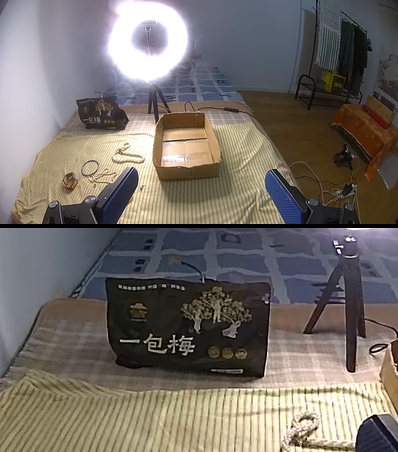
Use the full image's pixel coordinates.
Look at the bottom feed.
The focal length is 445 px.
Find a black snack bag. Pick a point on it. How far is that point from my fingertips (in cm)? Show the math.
Where the fingertips would meet: at (166, 403), depth ~ 13.1 cm
Black snack bag: at (189, 337), depth ~ 65.0 cm
Ahead = object depth - fingertip depth = 65.0 - 13.1 = 51.9 cm
Right of the fingertips ~ 3.2 cm
Down from the fingertips ~ 3.8 cm
Straight-line distance = sqrt(ahead**2 + right**2 + down**2) = sqrt(51.9**2 + 3.2**2 + 3.8**2) = 52.1 cm
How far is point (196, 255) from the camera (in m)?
1.171
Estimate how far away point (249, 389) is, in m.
0.632
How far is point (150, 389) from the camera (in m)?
0.632
